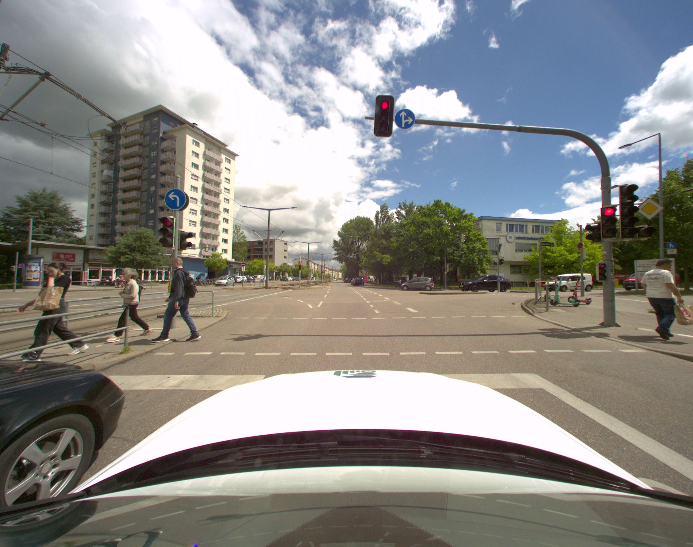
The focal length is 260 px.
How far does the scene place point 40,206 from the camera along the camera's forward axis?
51.4 m

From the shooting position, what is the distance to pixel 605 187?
696 centimetres

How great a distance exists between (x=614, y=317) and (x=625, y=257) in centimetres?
4617

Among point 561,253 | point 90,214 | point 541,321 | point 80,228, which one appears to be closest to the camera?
point 541,321

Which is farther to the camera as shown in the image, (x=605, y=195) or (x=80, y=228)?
(x=80, y=228)

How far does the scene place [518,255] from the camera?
40.2 metres

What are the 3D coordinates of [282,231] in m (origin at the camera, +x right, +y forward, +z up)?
(-8.33, 31.35, 4.81)

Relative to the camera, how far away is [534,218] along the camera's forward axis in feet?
133

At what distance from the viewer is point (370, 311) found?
10.6m

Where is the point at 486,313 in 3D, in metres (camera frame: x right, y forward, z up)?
(5.06, 9.69, -1.52)

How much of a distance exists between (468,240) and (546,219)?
17.7m

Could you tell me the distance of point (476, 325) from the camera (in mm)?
7475

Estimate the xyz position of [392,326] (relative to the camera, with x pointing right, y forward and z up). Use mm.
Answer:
(1205, 7575, -1579)

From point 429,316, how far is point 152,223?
7251cm

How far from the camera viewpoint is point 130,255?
131 ft

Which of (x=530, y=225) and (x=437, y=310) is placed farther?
(x=530, y=225)

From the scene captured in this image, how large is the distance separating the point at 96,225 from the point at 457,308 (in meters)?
91.6

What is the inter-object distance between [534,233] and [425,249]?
18.3 metres

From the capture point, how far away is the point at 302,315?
31.4 ft

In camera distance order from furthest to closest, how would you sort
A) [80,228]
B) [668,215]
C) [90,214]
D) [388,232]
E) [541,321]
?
[90,214], [80,228], [388,232], [668,215], [541,321]

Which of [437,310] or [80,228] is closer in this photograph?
[437,310]

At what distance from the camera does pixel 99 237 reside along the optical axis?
68144 mm

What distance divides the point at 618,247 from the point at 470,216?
2643 centimetres
